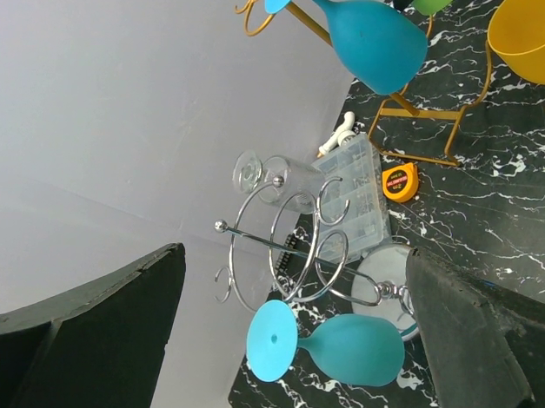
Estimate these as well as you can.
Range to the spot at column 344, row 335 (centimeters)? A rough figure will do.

About 39 cm.

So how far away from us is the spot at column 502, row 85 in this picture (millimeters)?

Its depth is about 508 mm.

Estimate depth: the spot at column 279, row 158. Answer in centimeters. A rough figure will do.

Estimated at 49 cm.

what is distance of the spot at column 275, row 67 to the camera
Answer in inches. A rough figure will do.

Approximately 27 in.

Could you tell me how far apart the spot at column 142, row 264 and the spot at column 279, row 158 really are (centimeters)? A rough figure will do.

39 cm

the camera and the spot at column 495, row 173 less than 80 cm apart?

Yep.

